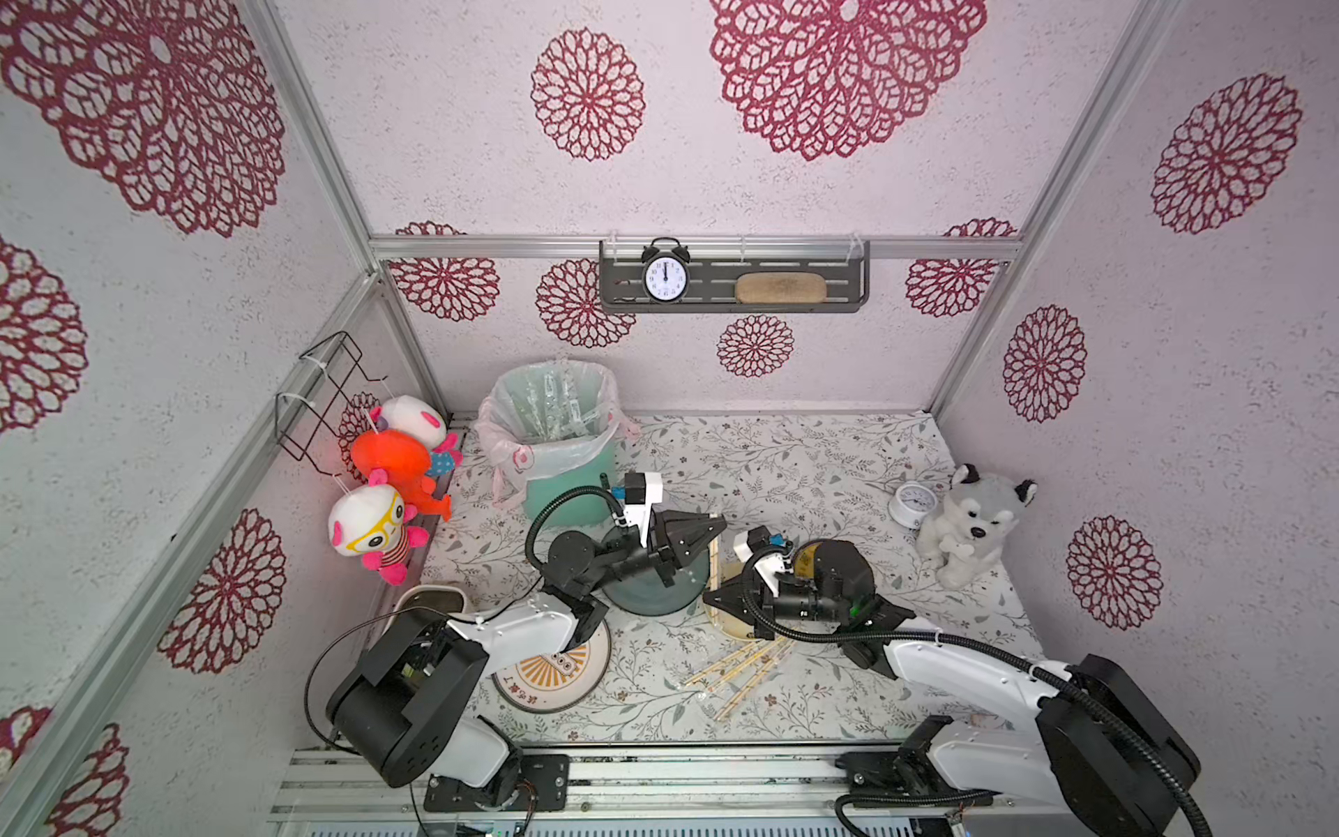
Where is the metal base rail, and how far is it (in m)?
(905, 780), 0.680 m
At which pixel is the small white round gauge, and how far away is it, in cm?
(911, 502), 103.1 cm
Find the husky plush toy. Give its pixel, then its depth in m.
(966, 534), 0.856 m
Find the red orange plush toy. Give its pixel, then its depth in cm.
(417, 486), 98.2 cm
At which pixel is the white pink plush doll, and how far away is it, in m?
(445, 449), 1.044 m
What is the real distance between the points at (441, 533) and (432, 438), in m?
0.194
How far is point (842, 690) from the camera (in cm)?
84.4
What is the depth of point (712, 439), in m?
1.198
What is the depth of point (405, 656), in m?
0.497
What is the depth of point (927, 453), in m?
1.165
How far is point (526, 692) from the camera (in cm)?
83.1
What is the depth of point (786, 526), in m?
1.043
